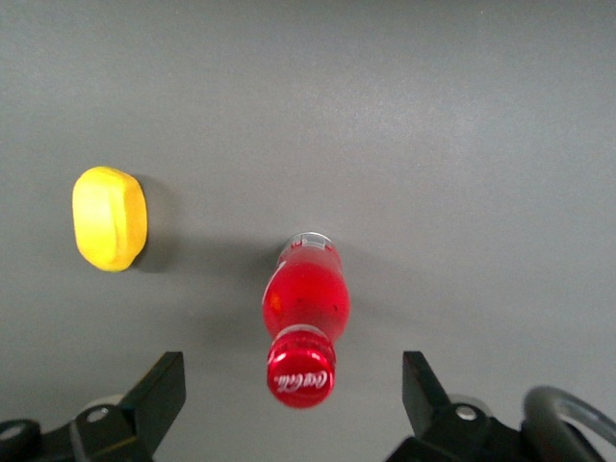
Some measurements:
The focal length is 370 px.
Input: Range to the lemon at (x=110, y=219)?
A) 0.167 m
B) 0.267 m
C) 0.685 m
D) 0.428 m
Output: B)
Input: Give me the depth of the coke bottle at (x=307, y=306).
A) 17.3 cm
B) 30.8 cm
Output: A)
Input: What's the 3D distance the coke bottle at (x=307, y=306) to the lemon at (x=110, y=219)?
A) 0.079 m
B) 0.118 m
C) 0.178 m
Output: C)
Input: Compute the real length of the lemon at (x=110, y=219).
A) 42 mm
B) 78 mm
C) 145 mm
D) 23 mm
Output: B)
